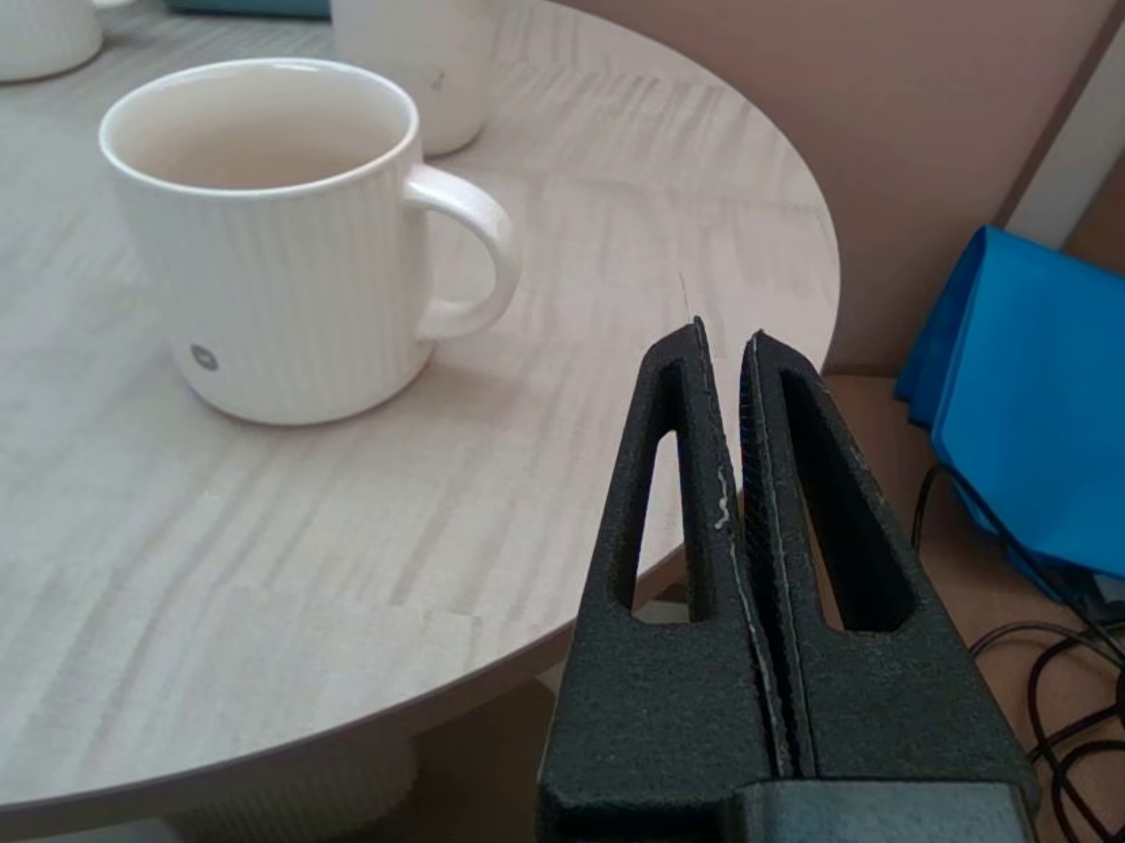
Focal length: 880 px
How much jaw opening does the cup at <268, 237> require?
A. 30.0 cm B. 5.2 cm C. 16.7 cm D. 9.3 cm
D
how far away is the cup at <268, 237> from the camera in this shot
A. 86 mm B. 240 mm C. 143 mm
B
